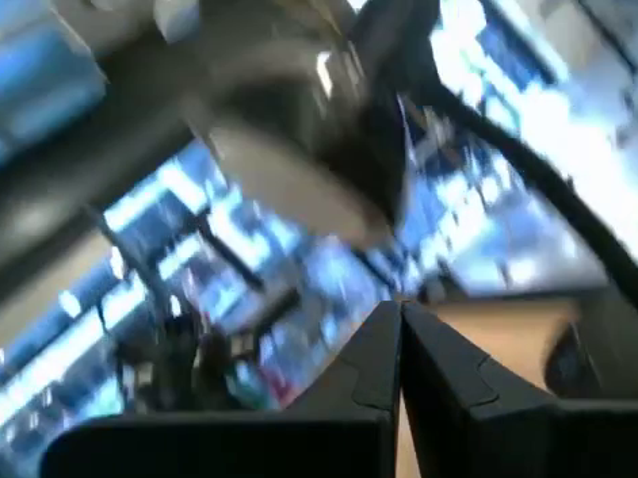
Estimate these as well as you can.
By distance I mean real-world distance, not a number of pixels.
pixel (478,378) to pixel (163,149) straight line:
3.3 m
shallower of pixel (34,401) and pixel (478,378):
pixel (478,378)
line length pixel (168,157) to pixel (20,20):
1.1 m
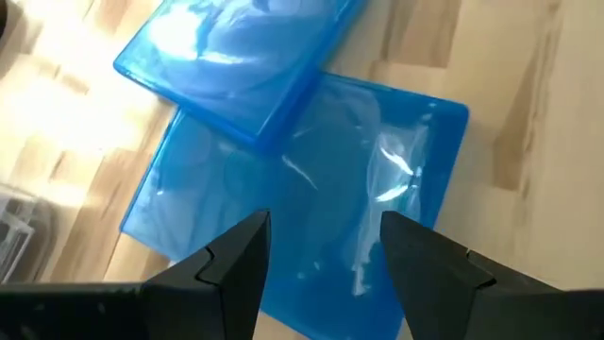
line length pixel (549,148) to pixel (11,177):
0.4 m
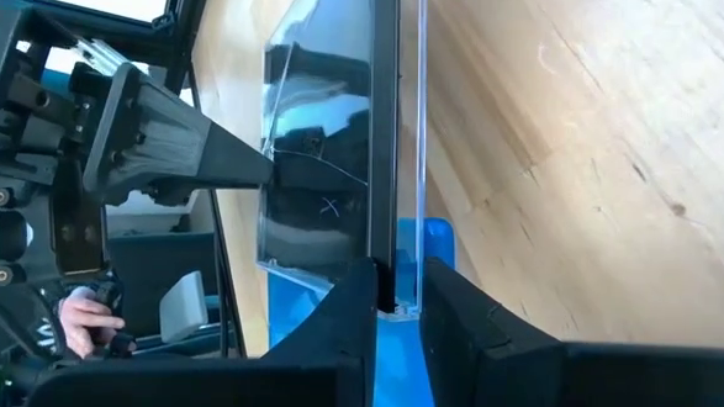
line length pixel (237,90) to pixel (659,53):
0.3 m
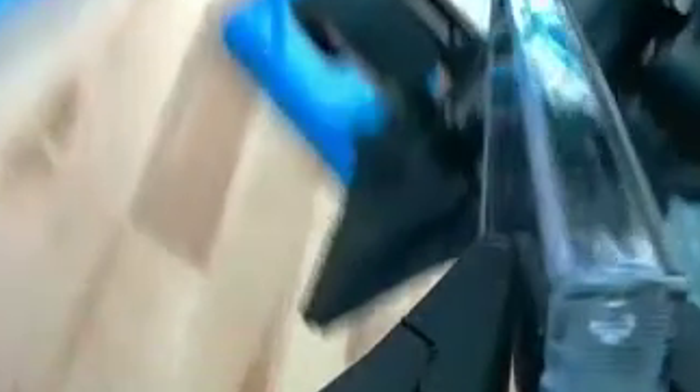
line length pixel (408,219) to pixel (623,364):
0.2 m
